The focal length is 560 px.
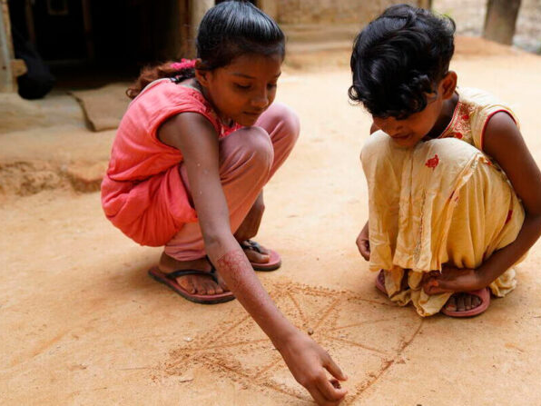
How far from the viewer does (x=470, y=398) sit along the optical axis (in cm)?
131

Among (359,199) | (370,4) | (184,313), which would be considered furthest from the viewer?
(370,4)

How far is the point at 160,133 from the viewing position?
1.67 meters

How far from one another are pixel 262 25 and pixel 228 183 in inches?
19.7

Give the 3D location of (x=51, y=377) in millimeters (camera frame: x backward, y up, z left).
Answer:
(-1488, -459, 577)

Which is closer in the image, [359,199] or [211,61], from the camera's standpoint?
[211,61]

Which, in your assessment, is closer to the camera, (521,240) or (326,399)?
(326,399)

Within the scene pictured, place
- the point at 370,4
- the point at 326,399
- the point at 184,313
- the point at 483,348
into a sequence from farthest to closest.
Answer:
the point at 370,4 → the point at 184,313 → the point at 483,348 → the point at 326,399

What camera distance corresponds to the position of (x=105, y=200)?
1962 millimetres

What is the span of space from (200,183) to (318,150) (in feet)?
7.27

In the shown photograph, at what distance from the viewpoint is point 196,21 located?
4845mm

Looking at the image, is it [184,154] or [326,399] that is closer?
[326,399]

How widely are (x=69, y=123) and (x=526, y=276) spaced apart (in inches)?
125

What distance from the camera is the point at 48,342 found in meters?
1.66

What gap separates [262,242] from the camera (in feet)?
7.77

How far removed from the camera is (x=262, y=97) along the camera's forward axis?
163cm

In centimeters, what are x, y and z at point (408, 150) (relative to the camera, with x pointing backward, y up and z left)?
(-162, 15, -40)

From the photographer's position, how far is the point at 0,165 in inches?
123

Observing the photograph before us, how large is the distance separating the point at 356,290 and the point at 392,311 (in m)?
0.19

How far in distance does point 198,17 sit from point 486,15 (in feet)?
25.8

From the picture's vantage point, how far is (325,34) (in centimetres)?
729

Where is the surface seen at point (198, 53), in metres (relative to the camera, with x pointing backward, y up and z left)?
(-1.70, 0.46, 0.22)

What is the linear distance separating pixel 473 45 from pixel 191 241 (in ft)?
23.8
